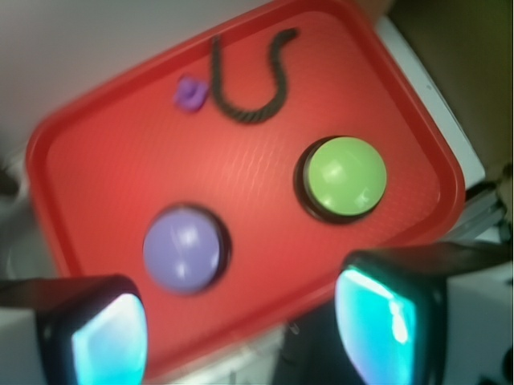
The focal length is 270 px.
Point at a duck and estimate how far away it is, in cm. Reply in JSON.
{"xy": [191, 94], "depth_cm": 28.2}
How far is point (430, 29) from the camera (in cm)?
25.8
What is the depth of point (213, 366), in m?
0.256
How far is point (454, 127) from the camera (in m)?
0.277
